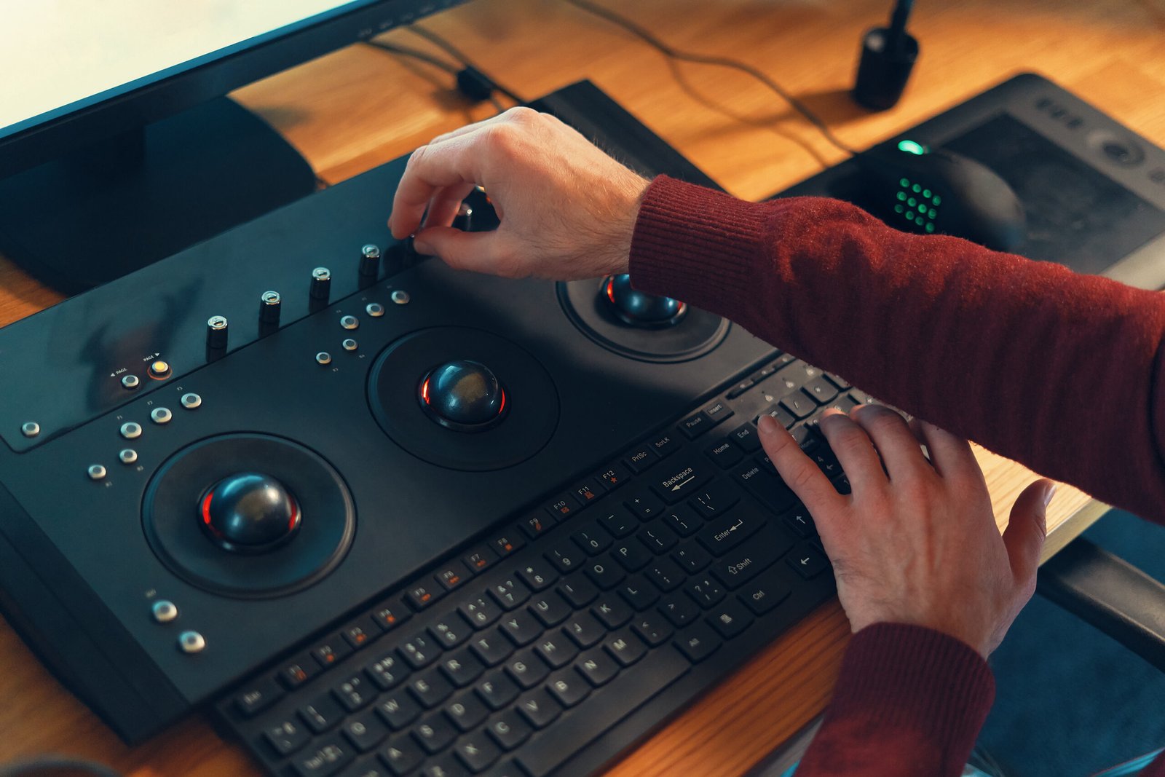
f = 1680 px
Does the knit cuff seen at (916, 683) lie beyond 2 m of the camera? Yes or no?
no

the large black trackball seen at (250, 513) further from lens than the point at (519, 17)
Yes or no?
no

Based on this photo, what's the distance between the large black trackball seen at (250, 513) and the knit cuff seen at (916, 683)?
around 0.390 m

